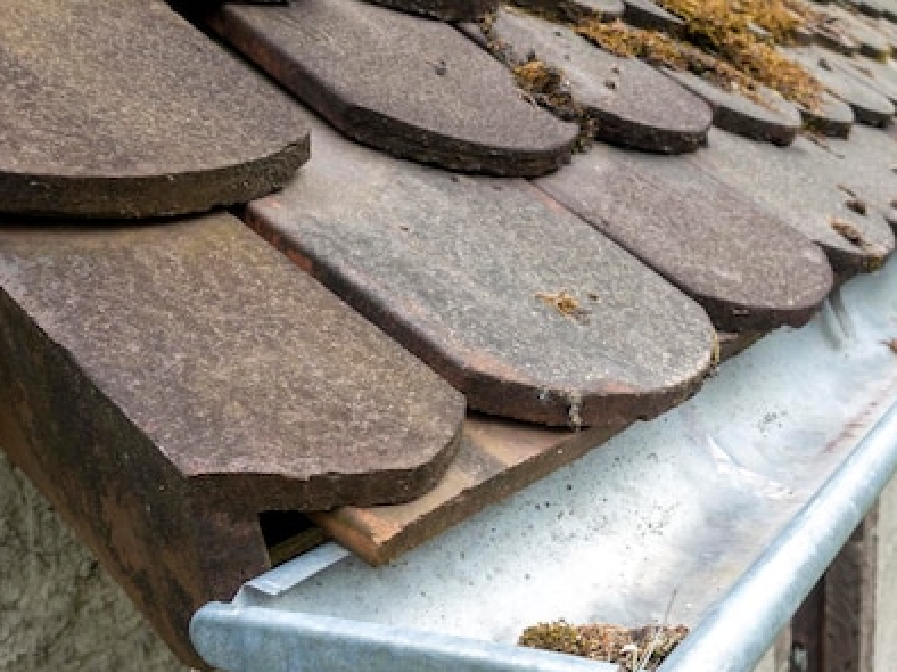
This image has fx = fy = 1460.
Operator: Depth of the rusty brown tile seen at column 490, row 285 from the viewer, in centimetres?
Robot: around 55 cm
